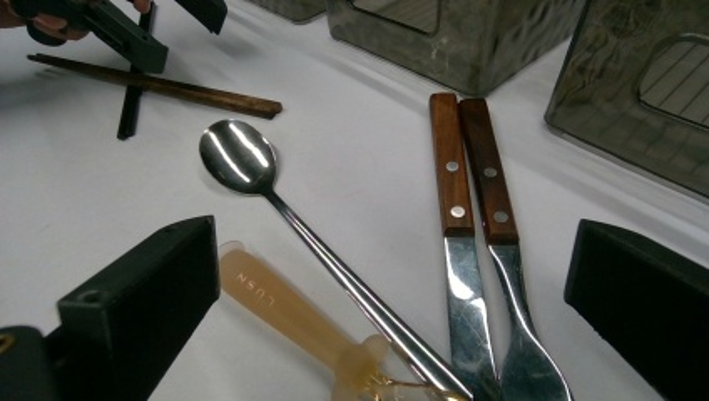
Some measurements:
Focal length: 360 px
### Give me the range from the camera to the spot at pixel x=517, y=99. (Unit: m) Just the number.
0.217

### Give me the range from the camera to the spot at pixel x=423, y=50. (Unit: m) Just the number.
0.227

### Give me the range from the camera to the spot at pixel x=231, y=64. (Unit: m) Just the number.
0.288

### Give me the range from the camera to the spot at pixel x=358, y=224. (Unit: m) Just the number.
0.171

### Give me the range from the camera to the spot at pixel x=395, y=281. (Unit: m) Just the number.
0.150

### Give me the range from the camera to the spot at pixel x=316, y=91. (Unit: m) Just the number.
0.248

